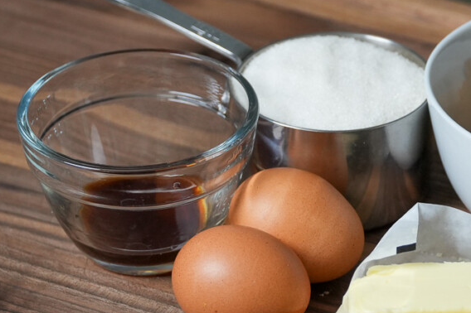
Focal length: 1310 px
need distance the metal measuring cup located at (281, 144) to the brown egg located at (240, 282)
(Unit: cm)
8.1 cm
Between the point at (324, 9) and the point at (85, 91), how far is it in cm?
16.5 cm
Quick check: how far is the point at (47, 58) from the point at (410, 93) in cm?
19.7 cm
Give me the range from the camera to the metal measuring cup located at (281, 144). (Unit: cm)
53.3 cm
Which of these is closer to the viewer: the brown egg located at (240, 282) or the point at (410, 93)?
the brown egg located at (240, 282)
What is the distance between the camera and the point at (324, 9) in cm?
68.9 cm
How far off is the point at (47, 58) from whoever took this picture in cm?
63.9 cm
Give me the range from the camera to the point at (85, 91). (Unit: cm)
56.8 cm
